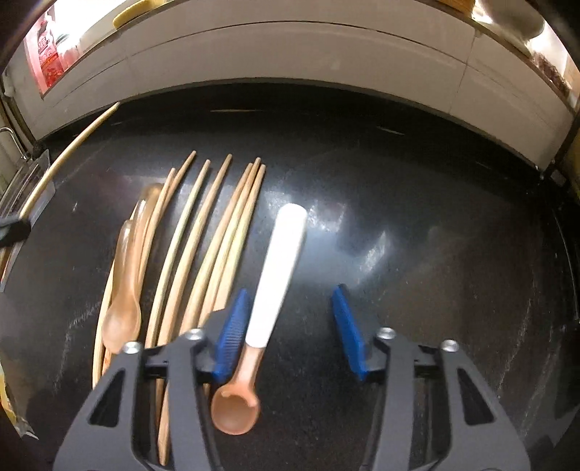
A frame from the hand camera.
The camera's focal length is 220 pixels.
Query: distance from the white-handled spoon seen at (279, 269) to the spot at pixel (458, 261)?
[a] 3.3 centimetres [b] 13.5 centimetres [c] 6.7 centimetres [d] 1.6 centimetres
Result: [b] 13.5 centimetres
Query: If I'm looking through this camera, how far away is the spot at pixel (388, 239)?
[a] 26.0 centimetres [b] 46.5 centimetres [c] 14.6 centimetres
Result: [c] 14.6 centimetres
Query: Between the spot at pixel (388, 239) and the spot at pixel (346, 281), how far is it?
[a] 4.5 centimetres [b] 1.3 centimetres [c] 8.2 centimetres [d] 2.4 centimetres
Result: [a] 4.5 centimetres
